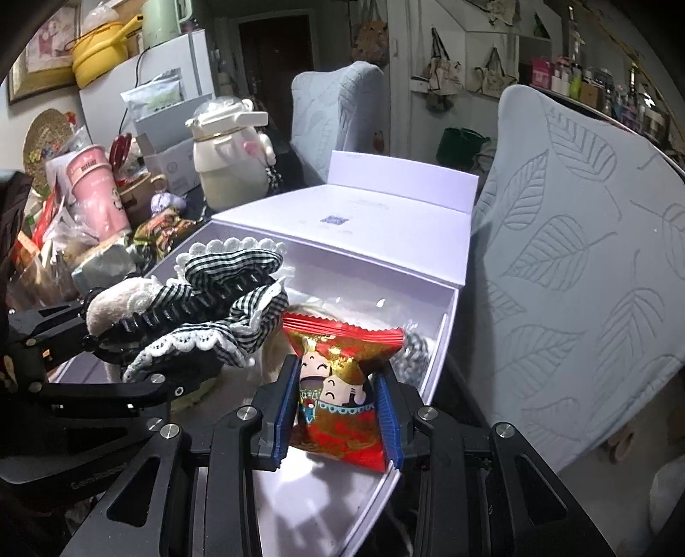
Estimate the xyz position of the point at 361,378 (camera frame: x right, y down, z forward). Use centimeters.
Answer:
(0.9, 3.2, 9.6)

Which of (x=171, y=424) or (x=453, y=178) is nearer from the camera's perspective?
(x=171, y=424)

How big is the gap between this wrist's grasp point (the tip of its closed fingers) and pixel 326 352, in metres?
0.033

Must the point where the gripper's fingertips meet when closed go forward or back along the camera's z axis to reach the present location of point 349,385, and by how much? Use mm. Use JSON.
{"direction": "back", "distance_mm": 36}

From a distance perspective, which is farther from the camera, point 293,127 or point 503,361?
point 293,127

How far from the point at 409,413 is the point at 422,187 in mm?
319

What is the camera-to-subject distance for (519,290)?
298mm

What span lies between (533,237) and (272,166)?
38.7cm

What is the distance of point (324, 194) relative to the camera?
31.2 cm

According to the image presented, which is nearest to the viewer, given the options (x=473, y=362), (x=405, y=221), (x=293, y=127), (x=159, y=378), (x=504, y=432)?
(x=504, y=432)

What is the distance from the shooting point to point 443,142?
153.9cm

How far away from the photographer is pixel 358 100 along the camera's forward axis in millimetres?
295

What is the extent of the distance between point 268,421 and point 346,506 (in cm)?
9.2

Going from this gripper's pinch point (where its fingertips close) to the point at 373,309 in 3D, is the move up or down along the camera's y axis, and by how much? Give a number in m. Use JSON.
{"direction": "up", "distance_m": 0.024}

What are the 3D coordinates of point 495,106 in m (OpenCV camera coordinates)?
(1.140, -1.343, 1.286)

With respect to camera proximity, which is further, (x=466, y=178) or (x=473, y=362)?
(x=473, y=362)

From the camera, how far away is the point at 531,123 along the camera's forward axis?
0.762ft

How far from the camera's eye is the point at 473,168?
1479 millimetres

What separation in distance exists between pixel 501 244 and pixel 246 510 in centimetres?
39.6

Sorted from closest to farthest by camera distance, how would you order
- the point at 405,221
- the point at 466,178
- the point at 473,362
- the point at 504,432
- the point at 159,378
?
the point at 504,432
the point at 159,378
the point at 405,221
the point at 466,178
the point at 473,362

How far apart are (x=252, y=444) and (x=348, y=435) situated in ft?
0.125

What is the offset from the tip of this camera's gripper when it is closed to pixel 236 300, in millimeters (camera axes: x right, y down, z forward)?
(-58, -32, 12)

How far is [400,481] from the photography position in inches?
4.81

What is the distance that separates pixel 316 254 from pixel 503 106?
356mm

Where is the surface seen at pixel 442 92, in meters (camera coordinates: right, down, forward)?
(0.699, -1.337, 1.290)

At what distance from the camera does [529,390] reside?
0.886 feet

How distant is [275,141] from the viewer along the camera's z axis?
24.12 inches
